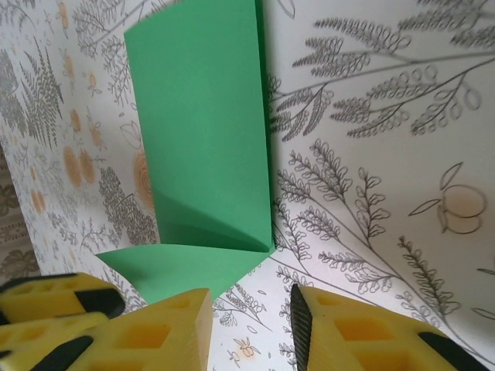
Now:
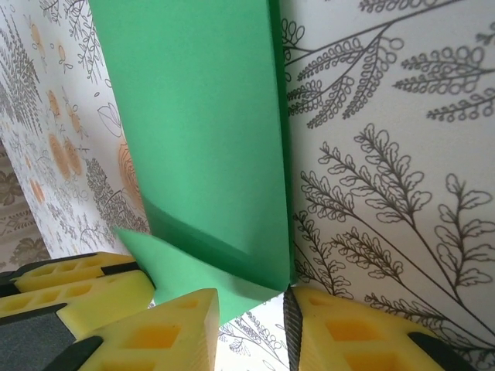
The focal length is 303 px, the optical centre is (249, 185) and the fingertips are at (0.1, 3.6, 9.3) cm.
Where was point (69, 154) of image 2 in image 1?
[84, 165]
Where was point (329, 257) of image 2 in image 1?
[296, 229]
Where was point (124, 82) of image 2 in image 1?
[149, 106]
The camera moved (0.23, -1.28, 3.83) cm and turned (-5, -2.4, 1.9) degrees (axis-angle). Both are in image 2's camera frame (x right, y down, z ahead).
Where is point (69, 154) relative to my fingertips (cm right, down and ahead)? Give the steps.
Match in image 1: (84, 165)
Lens distortion: small
Without the rotation = (84, 165) rotated by (5, 2.4, -1.9) degrees = (98, 144)
Parallax in x = 98 - 69 = 29 px
Pixels from centre = 98 - 249 = -151 px
Depth = (focal length × move right - pixels from centre × move ahead) / parallax = (303 × 0.23 - (-151) × 3.83) / 29 = (69.69 - (-578.33)) / 29 = 648.02 / 29 = 22.3 cm
Right of the camera ≈ -13.4 cm
Down from the camera ≈ -2.3 cm
Offset = (right, down, depth) - fingertips = (-13.4, -2.3, 22.3) - (0.1, 3.6, 9.3) = (-13.5, -5.9, 13.0) cm
Between the fingers? no
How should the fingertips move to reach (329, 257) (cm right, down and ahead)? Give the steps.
Match in image 1: (296, 229)
Lens distortion: small
Without the rotation = (296, 229) rotated by (5, 2.4, -1.9) degrees = (310, 201)
Parallax in y = 201 - 257 = -56 px
Pixels from centre = 201 - 185 = 16 px
Depth = (focal length × move down - pixels from centre × move ahead) / parallax = (303 × (-1.28) - 16 × 3.83) / (-56) = (-387.84 - 61.28) / (-56) = -449.12 / (-56) = 8.0 cm
Right of the camera = (x - centre x) × depth / focal length = (329 - 249) × 8.0 / 303 = 2.1 cm
Down from the camera = (y - centre y) × depth / focal length = (257 - 185) × 8.0 / 303 = 1.9 cm
Offset = (right, down, depth) - fingertips = (2.1, 1.9, 8.0) - (0.1, 3.6, 9.3) = (2.0, -1.7, -1.3) cm
Between the fingers? no
